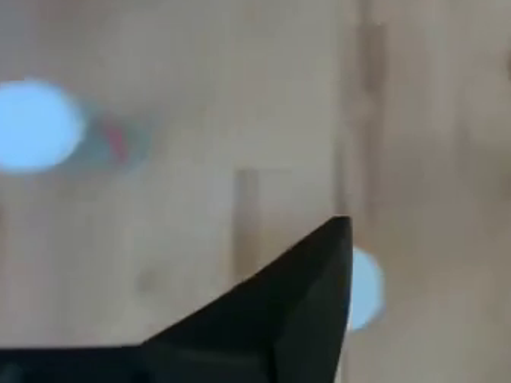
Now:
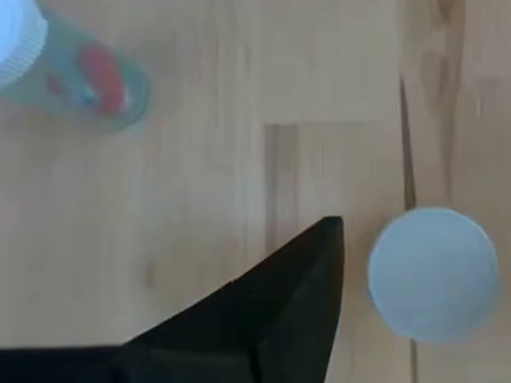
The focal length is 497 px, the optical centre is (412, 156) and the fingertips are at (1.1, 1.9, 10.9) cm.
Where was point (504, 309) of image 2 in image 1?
[407, 309]
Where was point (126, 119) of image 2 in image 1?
[128, 167]
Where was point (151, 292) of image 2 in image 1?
[149, 297]
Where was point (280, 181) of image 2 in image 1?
[245, 213]
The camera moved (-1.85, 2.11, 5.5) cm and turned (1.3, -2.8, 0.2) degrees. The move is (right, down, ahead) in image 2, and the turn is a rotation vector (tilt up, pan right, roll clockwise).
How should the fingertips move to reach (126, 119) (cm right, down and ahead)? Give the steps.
Match in image 1: (128, 167)
Lens distortion: small
Without the rotation = (128, 167) rotated by (-1.3, 2.8, -0.2) degrees = (159, 179)
Shift in y = 179 - 119 = 60 px
Pixels from centre = 179 - 156 = 23 px
Depth = (focal length * move down - pixels from centre * move ahead) / shift = (497 * 2.11 - 23 * 5.5) / 60 = (1048.67 - 126.5) / 60 = 922.17 / 60 = 15.4 cm
Right of the camera = (x - centre x) * depth / focal length = (126 - 412) * 15.4 / 497 = -8.9 cm
Down from the camera = (y - centre y) * depth / focal length = (119 - 156) * 15.4 / 497 = -1.1 cm
From the fingertips = (right, down, depth) - fingertips = (-8.9, -1.1, 15.4) - (1.1, 1.9, 10.9) = (-10.0, -3.0, 4.5) cm
Between the fingers? no
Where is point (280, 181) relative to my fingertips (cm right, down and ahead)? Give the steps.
Match in image 1: (245, 213)
Lens distortion: small
Without the rotation = (245, 213) rotated by (-1.3, 2.8, -0.2) degrees = (271, 224)
Shift in y = 224 - 181 = 43 px
Pixels from centre = 224 - 156 = 68 px
Depth = (focal length * move down - pixels from centre * move ahead) / shift = (497 * 2.11 - 68 * 5.5) / 43 = (1048.67 - 374) / 43 = 674.67 / 43 = 15.7 cm
Right of the camera = (x - centre x) * depth / focal length = (280 - 412) * 15.7 / 497 = -4.2 cm
Down from the camera = (y - centre y) * depth / focal length = (181 - 156) * 15.7 / 497 = 0.8 cm
From the fingertips = (right, down, depth) - fingertips = (-4.2, 0.8, 15.7) - (1.1, 1.9, 10.9) = (-5.3, -1.1, 4.8) cm
Between the fingers? no
